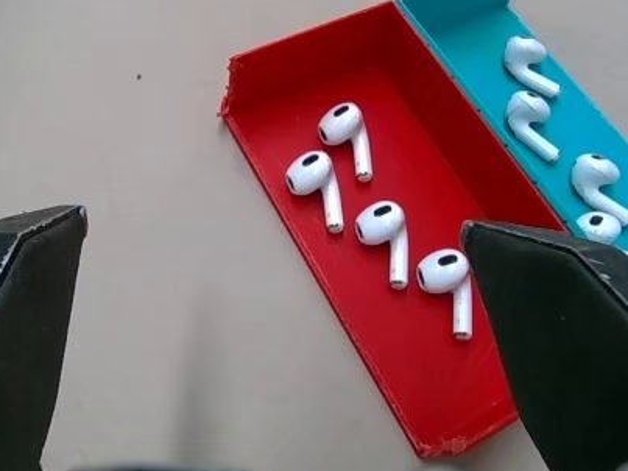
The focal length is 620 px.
Please report the distance between the lens and the blue tray at (572, 122). Use millimetres. 270
Can you tell how far the surface at (105, 279) is from the camera (millimetres)? 201
The red tray at (343, 141) — depth (millimetres)? 239
What's the spatial distance between the blue tray at (572, 122) and the red tray at (343, 141) (millimetres)? 102
is the surface at (508, 326) behind the surface at (613, 144) depth-wise Nope.
So how far is the surface at (508, 326) from the surface at (613, 144) (millimetres)? 203
